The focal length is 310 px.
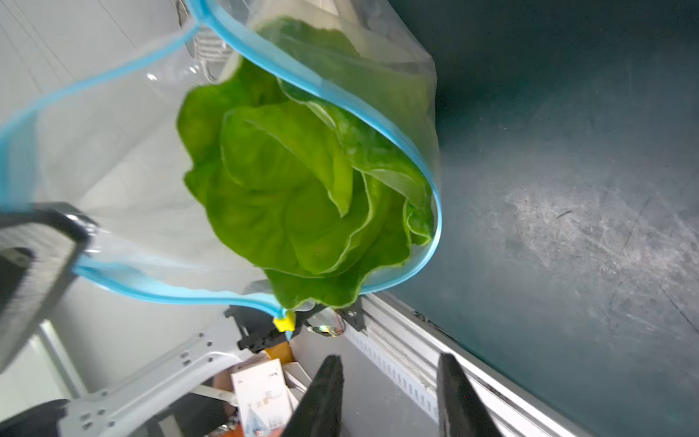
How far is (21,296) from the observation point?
135 millimetres

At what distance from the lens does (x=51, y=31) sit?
1.707 feet

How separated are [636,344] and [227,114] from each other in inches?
10.34

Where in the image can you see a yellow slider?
[283, 323]

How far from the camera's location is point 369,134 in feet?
0.381

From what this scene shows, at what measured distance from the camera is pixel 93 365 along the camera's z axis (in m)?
0.681

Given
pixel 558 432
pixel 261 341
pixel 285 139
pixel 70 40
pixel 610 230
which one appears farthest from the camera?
pixel 70 40

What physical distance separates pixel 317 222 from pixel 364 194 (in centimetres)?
2.7

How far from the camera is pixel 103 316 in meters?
0.667

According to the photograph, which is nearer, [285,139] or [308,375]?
[285,139]

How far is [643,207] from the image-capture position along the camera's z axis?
6.08 inches

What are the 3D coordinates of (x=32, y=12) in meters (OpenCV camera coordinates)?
(-0.476, -0.292, 0.504)

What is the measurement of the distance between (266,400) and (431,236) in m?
0.887

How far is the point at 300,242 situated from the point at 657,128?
0.191 meters

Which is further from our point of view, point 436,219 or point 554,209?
point 554,209

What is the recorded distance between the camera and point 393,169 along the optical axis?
11.6 cm

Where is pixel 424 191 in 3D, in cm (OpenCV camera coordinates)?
(3.2, -1.1, 12.3)

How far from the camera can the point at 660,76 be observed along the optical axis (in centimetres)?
13.3
